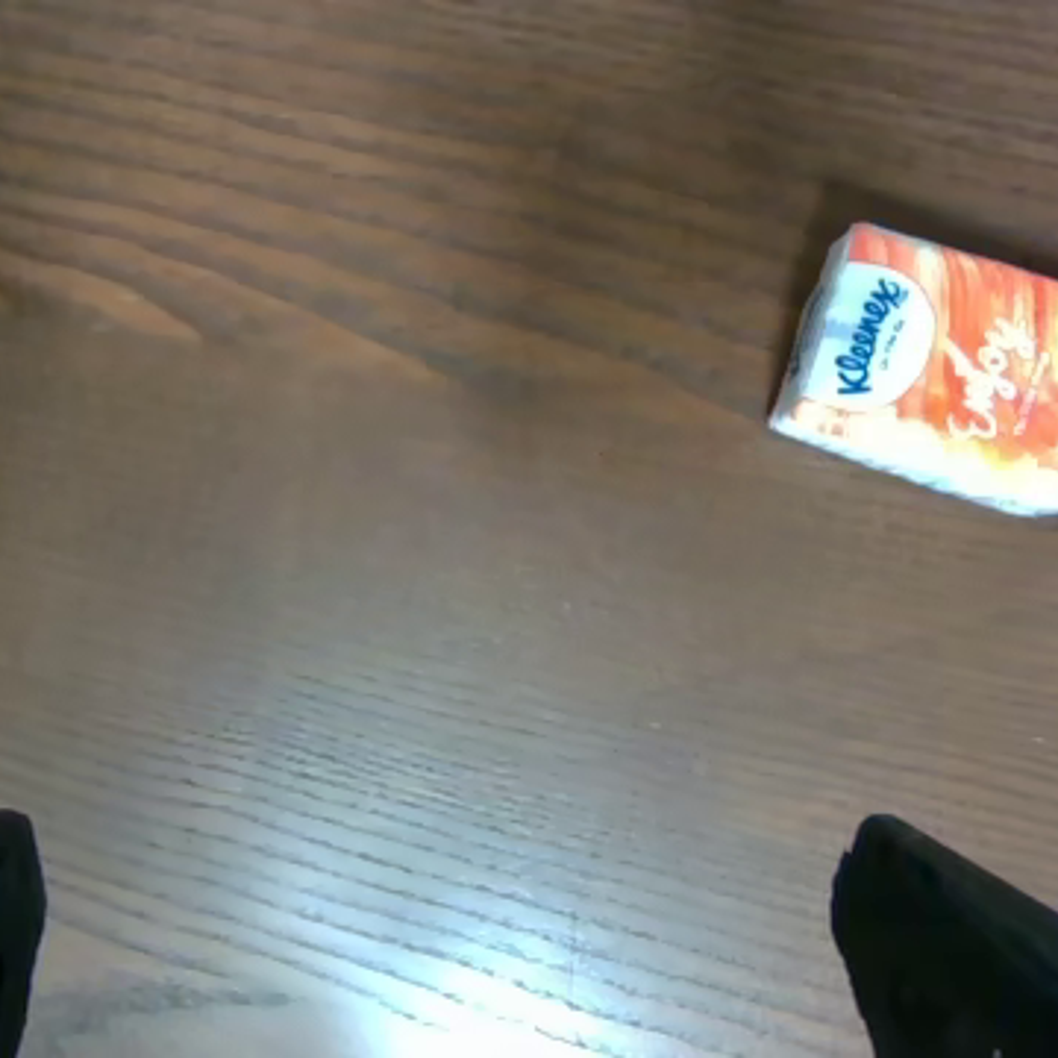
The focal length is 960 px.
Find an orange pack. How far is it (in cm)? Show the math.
Position in the image: (965, 357)
Endpoints: (924, 484), (995, 263)
Apparent size = √((995 − 924)² + (484 − 263)²) = 232 px
Actual size ≈ 5.6 cm
Distance = focal length × actual size / apparent size = 960 × 5.6 / 232 = 23.2 cm
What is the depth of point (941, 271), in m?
0.230
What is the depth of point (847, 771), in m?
0.261
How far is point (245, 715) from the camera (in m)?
0.279
